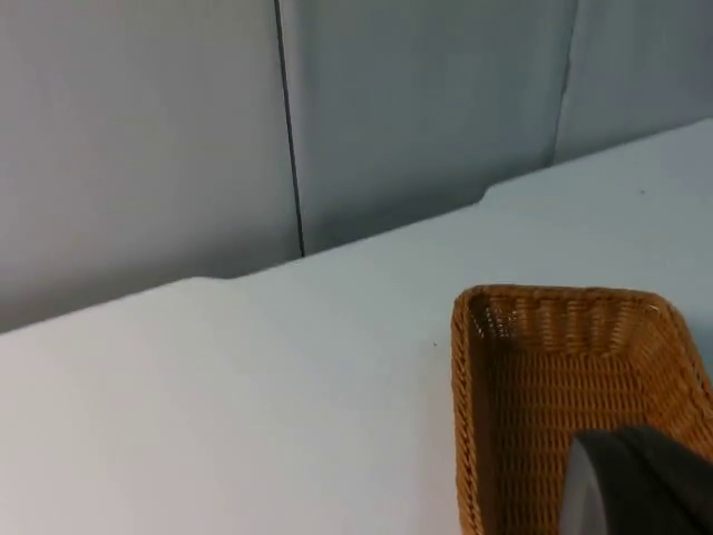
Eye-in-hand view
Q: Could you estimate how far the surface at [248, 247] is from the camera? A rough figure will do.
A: 86 centimeters
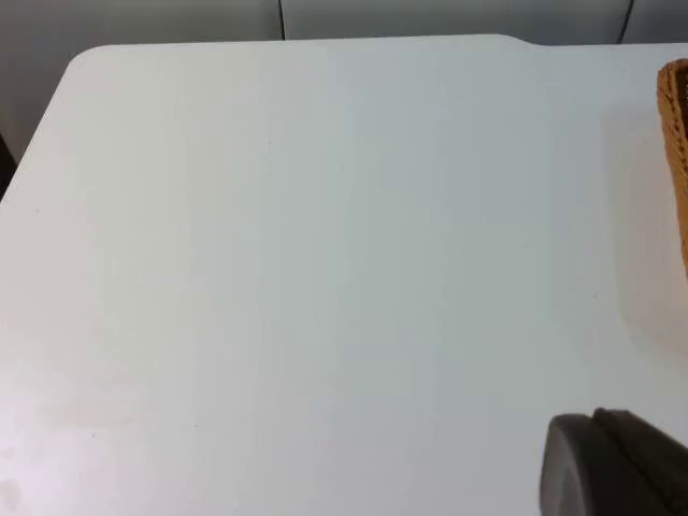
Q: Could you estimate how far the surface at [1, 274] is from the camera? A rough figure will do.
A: 54 centimeters
